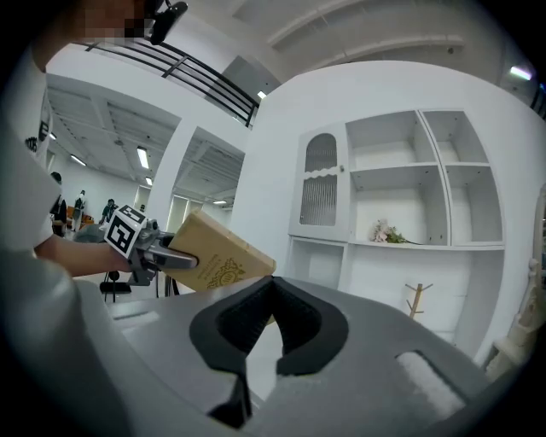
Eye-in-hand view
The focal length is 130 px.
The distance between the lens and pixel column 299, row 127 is 107 cm.
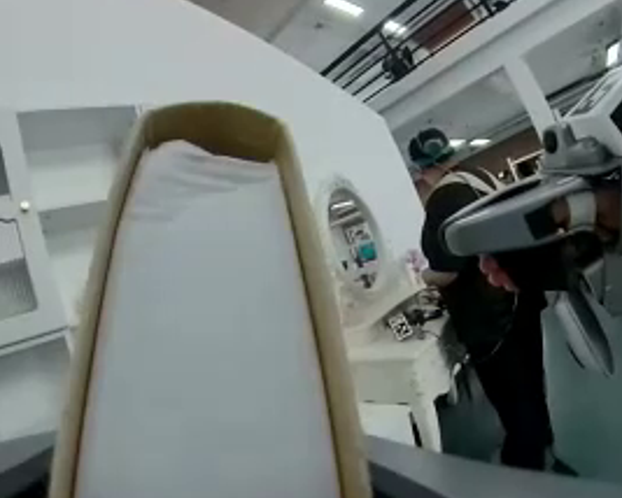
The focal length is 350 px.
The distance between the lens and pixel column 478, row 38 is 359 cm.
